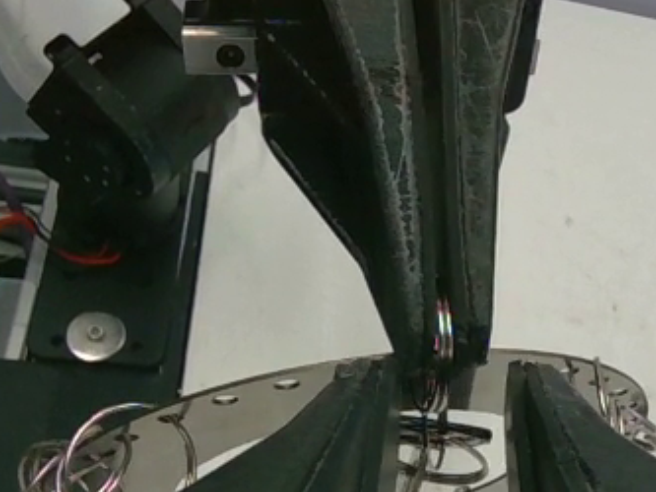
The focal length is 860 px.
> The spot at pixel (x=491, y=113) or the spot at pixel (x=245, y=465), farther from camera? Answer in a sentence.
Of the spot at pixel (x=491, y=113) and the spot at pixel (x=245, y=465), the more distant from the viewpoint is the spot at pixel (x=491, y=113).
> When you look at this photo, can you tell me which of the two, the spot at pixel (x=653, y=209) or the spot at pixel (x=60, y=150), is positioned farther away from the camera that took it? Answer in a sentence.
For the spot at pixel (x=653, y=209) versus the spot at pixel (x=60, y=150), the deeper object is the spot at pixel (x=653, y=209).
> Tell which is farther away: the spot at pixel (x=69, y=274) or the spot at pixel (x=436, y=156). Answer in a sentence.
Between the spot at pixel (x=69, y=274) and the spot at pixel (x=436, y=156), the one lying at greater depth is the spot at pixel (x=69, y=274).
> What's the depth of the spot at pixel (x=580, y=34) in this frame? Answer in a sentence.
The camera sees the spot at pixel (x=580, y=34) at a depth of 68.6 centimeters.
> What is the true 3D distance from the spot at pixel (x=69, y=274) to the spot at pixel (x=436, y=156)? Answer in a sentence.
The distance separating the spot at pixel (x=69, y=274) and the spot at pixel (x=436, y=156) is roughly 39.6 centimeters.
